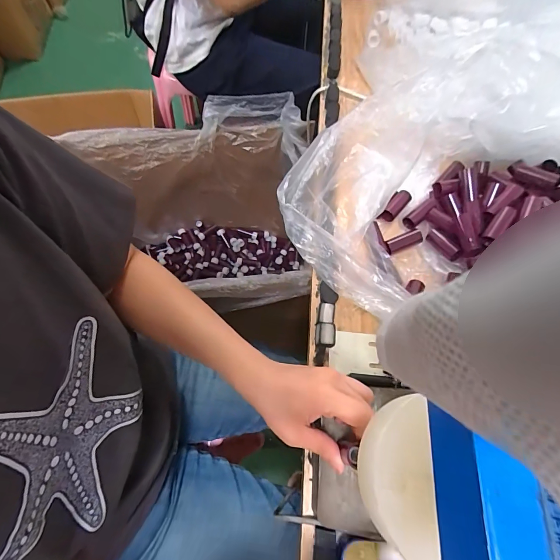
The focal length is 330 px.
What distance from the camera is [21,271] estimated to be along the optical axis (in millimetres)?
219

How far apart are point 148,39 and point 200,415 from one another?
3.173ft

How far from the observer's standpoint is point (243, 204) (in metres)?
0.890

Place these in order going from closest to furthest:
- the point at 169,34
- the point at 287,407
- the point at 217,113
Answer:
1. the point at 287,407
2. the point at 217,113
3. the point at 169,34

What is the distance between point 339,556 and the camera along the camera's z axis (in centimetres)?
29.2

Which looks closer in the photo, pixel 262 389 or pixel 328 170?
pixel 262 389

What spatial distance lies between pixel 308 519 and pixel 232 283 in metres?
0.324

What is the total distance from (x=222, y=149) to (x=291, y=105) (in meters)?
0.166

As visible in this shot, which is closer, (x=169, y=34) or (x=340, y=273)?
(x=340, y=273)

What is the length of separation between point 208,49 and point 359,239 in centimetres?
71.5

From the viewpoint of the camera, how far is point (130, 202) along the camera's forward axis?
1.222ft

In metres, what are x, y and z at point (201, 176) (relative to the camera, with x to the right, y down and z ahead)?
(-0.185, -0.246, 0.773)

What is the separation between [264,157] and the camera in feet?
2.384

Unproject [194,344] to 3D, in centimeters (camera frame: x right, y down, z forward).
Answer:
(-8.7, 6.6, 33.2)

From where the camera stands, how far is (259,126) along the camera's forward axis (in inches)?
25.83

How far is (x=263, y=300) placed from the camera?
0.564 m

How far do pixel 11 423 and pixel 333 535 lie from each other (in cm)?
28.1

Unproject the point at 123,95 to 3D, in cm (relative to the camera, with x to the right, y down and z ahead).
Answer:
(-47.3, -55.8, 98.6)

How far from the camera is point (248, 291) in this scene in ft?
1.717

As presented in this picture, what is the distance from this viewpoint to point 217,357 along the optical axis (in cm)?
32.3

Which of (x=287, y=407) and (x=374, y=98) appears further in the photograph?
(x=374, y=98)

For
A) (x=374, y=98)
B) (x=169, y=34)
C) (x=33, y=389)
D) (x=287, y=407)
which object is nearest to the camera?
(x=33, y=389)

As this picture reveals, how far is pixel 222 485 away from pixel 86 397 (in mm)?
275
